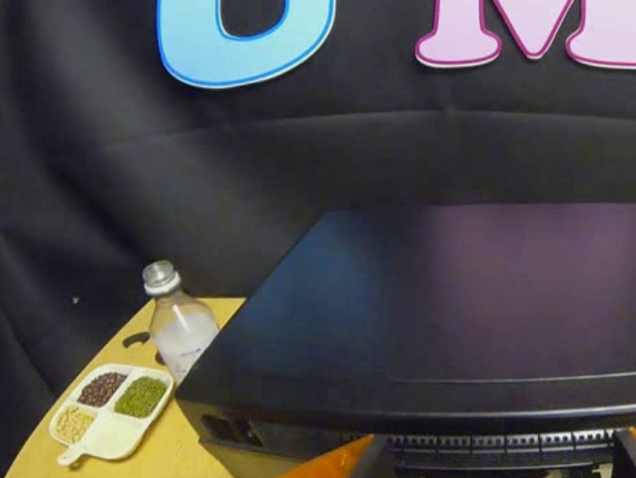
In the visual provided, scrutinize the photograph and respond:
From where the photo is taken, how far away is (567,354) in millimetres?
145

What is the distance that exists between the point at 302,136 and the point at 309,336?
1.526 feet

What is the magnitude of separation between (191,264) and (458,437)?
24.61 inches

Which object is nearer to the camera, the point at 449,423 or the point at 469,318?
the point at 449,423

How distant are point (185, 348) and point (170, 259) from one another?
1.356 feet

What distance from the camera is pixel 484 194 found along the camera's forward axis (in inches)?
23.08

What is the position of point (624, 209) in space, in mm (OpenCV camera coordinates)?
(206, -27, 257)

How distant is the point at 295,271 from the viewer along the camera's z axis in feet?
0.85

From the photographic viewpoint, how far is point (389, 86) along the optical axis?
22.18 inches

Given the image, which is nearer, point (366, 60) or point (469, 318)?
point (469, 318)

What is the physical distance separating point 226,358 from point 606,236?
220 millimetres

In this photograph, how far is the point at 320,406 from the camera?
155mm

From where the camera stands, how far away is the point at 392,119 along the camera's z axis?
57.9cm

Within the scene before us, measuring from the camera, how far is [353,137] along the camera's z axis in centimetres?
59.9

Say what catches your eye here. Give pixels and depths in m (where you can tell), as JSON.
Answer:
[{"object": "black toaster oven", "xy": [518, 300], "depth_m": 0.186}, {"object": "clear water bottle", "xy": [177, 321]}]

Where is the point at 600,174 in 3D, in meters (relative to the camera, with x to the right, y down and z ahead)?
(0.382, -0.110, 0.530)

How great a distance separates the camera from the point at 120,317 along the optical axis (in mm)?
733

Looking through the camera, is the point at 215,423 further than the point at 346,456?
Yes
